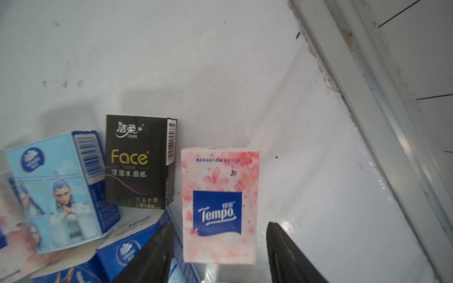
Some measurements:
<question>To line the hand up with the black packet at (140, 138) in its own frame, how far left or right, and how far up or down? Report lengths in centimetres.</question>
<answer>5.5 to the left, then 4.2 up</answer>
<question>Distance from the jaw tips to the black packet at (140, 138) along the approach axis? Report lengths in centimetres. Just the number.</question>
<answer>3.5</answer>
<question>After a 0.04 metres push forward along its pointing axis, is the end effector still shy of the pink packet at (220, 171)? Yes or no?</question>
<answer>No.</answer>
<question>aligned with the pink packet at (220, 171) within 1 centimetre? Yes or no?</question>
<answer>No.</answer>
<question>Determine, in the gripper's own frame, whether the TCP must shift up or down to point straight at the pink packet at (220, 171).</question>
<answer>up</answer>
